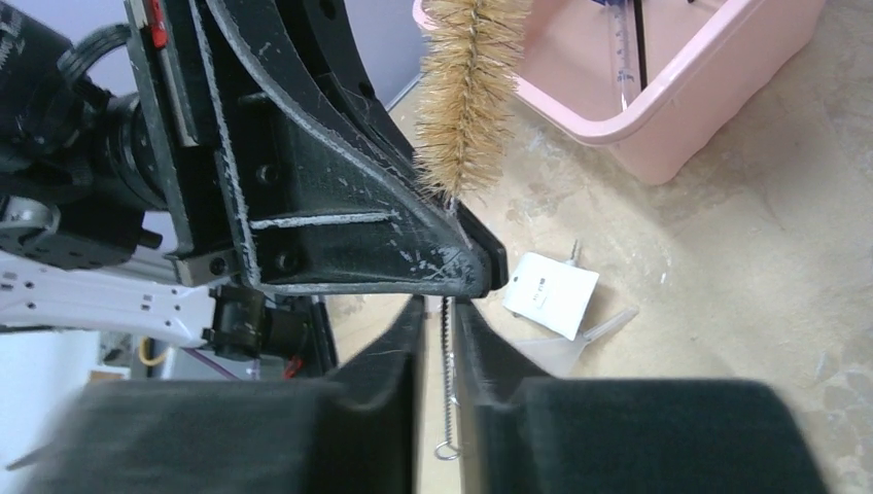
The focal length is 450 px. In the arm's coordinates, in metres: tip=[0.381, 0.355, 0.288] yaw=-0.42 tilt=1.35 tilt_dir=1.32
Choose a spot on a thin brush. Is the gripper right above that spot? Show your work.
Thin brush: pixel (477, 35)
Going straight down, the gripper lands at: (439, 299)
Gap right in the picture: about 0.046 m
Gap up in the picture: about 0.048 m
Picture right, in the arm's axes = (cos(yaw), sin(yaw)) = (cos(-0.42), sin(-0.42)) = (0.913, -0.408)
Picture up, in the arm's axes = (-sin(yaw), cos(yaw)) = (0.408, 0.913)
Move = gap right * picture right + gap up * picture up = 0.046 * (0.913, -0.408) + 0.048 * (0.408, 0.913) = (0.062, 0.025) m
New position = tip + move = (0.381, 0.355) + (0.062, 0.025) = (0.443, 0.380) m
Length of the move = sqrt(0.062^2 + 0.025^2) = 0.067 m
Lined up (within 0.02 m)? 0.067 >= 0.02, so no
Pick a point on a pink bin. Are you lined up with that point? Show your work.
Pink bin: pixel (720, 41)
Going straight down, the gripper lands at: (439, 299)
Gap right in the picture: about 0.102 m
Gap up in the picture: about 0.163 m
Picture right, in the arm's axes = (cos(yaw), sin(yaw)) = (cos(-0.42), sin(-0.42)) = (0.913, -0.408)
Picture up, in the arm's axes = (-sin(yaw), cos(yaw)) = (0.408, 0.913)
Move = gap right * picture right + gap up * picture up = 0.102 * (0.913, -0.408) + 0.163 * (0.408, 0.913) = (0.160, 0.107) m
New position = tip + move = (0.381, 0.355) + (0.160, 0.107) = (0.541, 0.462) m
Length of the move = sqrt(0.160^2 + 0.107^2) = 0.192 m
Lined up (within 0.02 m)? 0.192 >= 0.02, so no
